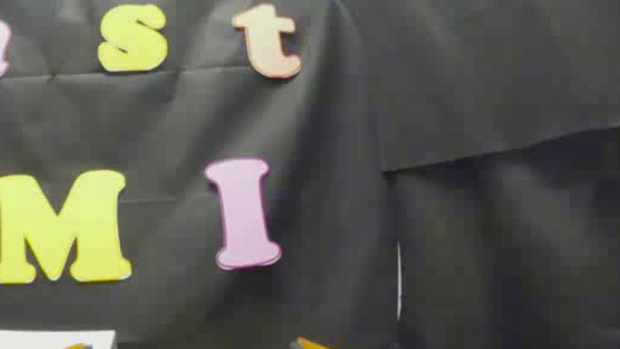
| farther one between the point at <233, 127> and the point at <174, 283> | the point at <233, 127> |
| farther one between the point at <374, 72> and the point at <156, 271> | the point at <374, 72> |
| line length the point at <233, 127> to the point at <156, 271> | 0.454 m |
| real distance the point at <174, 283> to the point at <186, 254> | 0.085 m |
